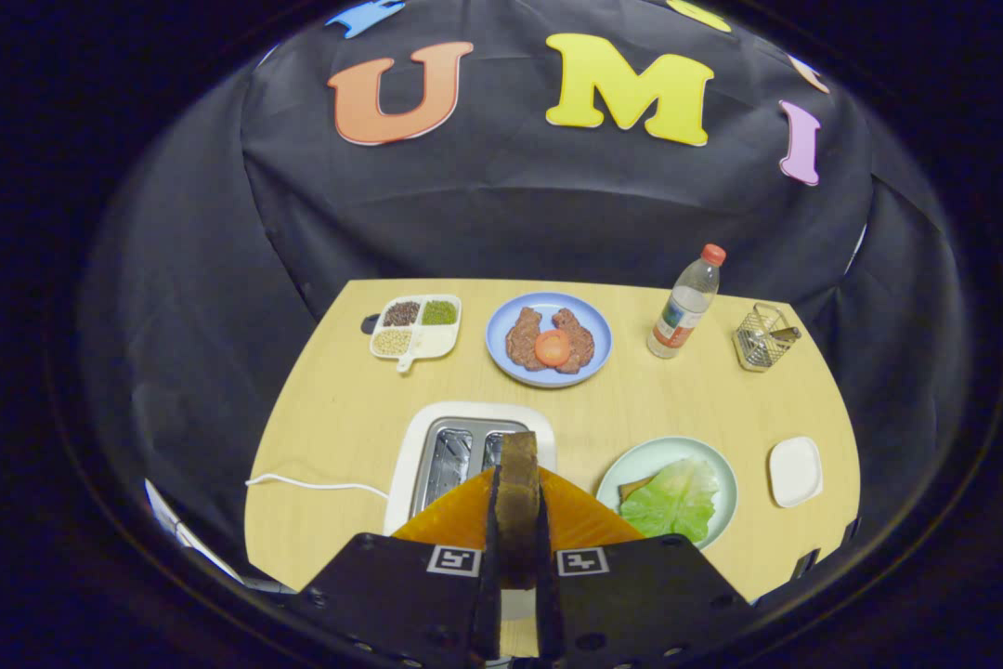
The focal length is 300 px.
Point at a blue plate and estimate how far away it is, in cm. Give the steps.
Position in the image: (546, 303)
Edge pixels: (487, 340), (611, 340)
Size in the image = 611 − 487 = 124 px
Actual size ≈ 21.0 cm
Depth = focal length × actual size ÷ size in the image = 300 × 21.0 ÷ 124 = 50.8 cm
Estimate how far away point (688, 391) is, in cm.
44.1
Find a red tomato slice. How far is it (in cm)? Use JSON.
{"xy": [554, 340], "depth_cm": 47.6}
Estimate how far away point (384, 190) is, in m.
0.534
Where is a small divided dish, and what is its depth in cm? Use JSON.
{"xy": [410, 340], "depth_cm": 47.4}
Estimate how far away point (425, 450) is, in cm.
21.1
